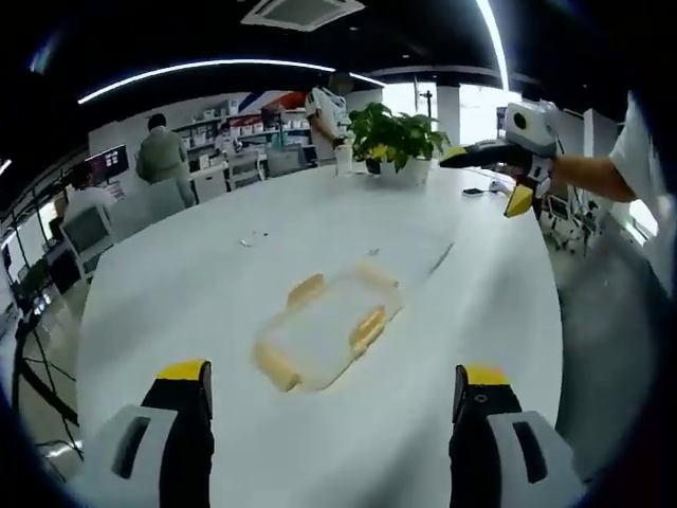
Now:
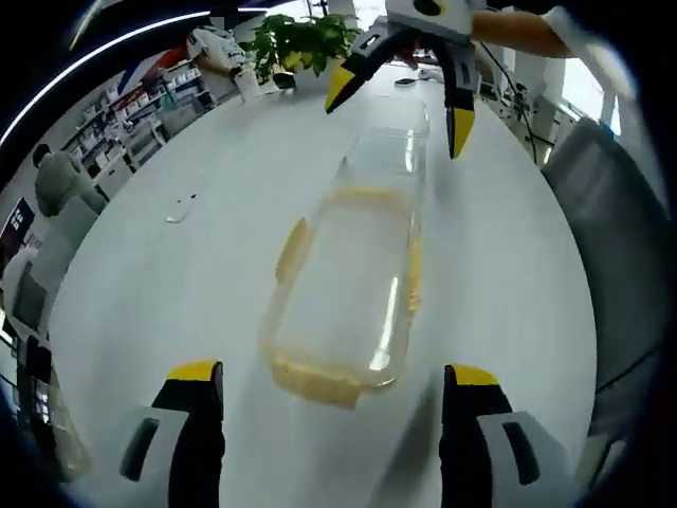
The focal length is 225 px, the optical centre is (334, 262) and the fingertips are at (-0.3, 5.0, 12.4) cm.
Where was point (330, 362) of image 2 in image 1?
[294, 363]
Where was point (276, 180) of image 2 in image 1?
[325, 247]
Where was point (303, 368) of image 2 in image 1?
[276, 360]
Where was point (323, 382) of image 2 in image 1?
[285, 374]
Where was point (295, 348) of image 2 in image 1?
[278, 347]
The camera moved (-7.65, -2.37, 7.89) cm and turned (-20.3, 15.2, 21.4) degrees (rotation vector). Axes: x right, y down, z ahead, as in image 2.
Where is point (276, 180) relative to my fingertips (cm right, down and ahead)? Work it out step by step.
Match in image 1: (325, 247)
Lens distortion: too large to triangulate
Depth ≈ 28.4 cm
Right of the camera ≈ -7.9 cm
Down from the camera ≈ -11.1 cm
From the fingertips = (right, down, depth) − fingertips = (-7.9, -11.1, 28.4) − (-0.3, 5.0, 12.4) = (-7.6, -16.1, 16.0) cm
Between the fingers? no
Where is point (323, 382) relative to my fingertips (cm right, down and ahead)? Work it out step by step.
Match in image 1: (285, 374)
Lens distortion: significant, but it mostly cancels in the depth
With the camera's turn undone = (285, 374) rotated by (20.3, -15.2, -21.4) degrees = (258, 312)
Shift in y = 312 − 382 = -70 px
Pixels from centre = 312 − 262 = 50 px
Depth = (focal length × move down − pixels from centre × move ahead) / shift = (225 × (-2.37) − 50 × 7.89) / (-70) = (-533.25 − 394.5) / (-70) = -927.75 / (-70) = 13.3 cm
Right of the camera ≈ -0.7 cm
Down from the camera ≈ 8.0 cm
From the fingertips = (right, down, depth) − fingertips = (-0.7, 8.0, 13.3) − (-0.3, 5.0, 12.4) = (-0.4, 3.0, 0.9) cm
Between the fingers? no
